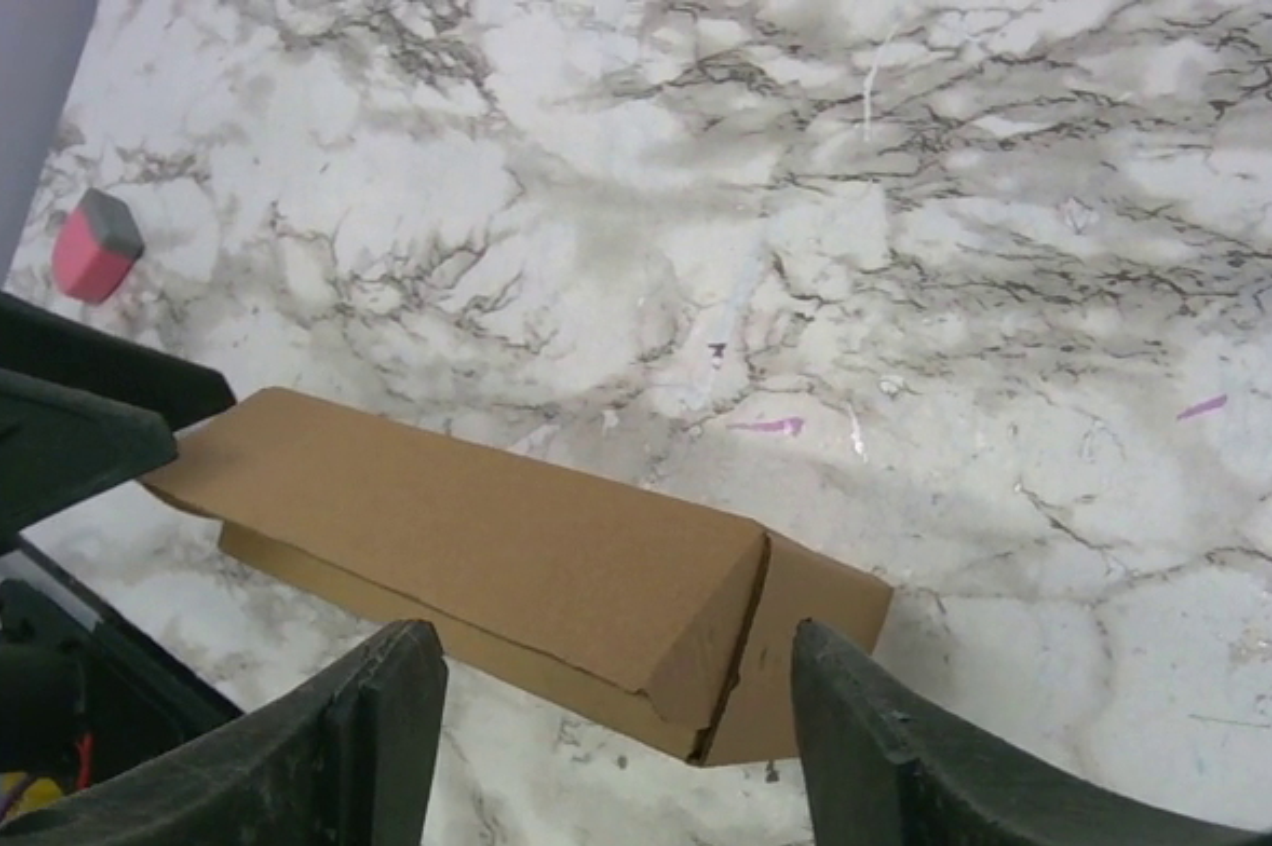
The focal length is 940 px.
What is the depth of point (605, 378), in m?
0.34
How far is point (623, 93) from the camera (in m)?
0.35
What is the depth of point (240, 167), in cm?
47.3
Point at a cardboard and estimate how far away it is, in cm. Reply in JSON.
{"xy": [605, 592], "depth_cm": 20.0}
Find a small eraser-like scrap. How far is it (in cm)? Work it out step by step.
Position in the image: (98, 238)
Edge pixels: (64, 293), (124, 206)
Size in pixels = sqrt((124 - 64)^2 + (293 - 206)^2) = 106 px
Real size: about 5.8 cm
Distance from the camera = focal length * real size / size in pixels = 940 * 5.8 / 106 = 51.4 cm
